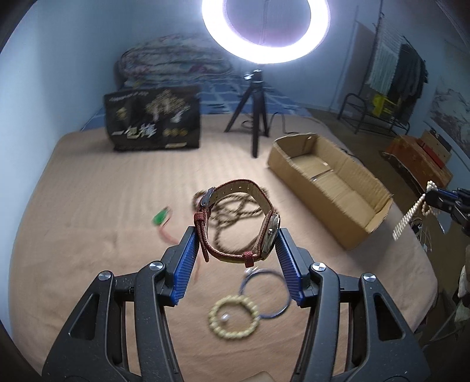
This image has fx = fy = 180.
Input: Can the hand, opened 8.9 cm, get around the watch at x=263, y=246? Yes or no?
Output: yes
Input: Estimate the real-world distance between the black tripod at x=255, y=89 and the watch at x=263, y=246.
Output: approx. 37.0 cm
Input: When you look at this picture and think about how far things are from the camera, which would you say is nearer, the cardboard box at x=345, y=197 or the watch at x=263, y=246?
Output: the watch
